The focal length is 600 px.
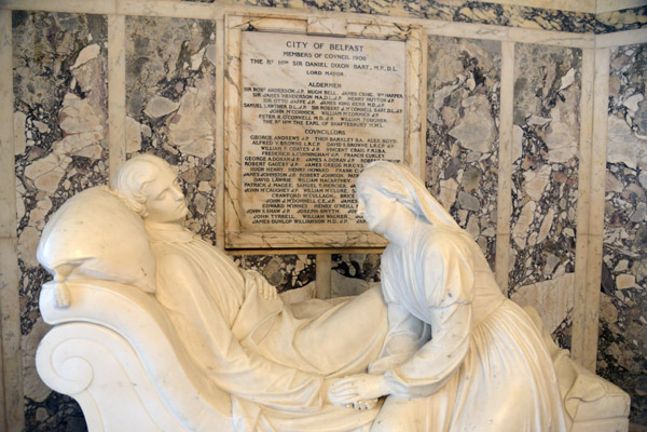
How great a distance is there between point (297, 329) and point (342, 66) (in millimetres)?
1949

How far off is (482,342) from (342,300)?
92cm

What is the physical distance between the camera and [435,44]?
163 inches

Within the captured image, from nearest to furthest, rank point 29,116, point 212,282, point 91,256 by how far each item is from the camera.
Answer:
point 91,256 → point 212,282 → point 29,116

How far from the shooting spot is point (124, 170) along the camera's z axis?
2688 mm

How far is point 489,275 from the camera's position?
8.77 feet

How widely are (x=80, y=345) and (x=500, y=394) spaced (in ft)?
5.46

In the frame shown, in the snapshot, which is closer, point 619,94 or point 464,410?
point 464,410

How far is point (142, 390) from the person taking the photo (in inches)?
91.6

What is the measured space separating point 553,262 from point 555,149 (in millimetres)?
826

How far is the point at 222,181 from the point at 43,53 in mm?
1302

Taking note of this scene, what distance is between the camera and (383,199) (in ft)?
8.34

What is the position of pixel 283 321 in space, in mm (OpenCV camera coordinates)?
(-192, 499, 2844)

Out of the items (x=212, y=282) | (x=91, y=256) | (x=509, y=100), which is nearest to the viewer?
(x=91, y=256)

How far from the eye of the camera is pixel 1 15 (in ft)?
11.6

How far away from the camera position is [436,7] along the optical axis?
4.14 m

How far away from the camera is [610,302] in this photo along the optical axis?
434cm

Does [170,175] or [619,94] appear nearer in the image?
[170,175]

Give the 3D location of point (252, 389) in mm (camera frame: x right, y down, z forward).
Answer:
(-294, 721, 2492)

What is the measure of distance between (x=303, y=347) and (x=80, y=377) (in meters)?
0.95

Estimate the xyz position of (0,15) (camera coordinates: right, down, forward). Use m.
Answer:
(-1.90, -1.18, 3.52)

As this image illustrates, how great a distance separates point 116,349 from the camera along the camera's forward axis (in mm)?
2281

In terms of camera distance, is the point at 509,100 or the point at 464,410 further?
the point at 509,100
